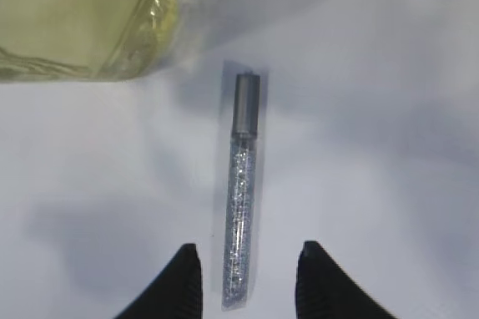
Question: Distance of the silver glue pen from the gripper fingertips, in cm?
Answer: 9.6 cm

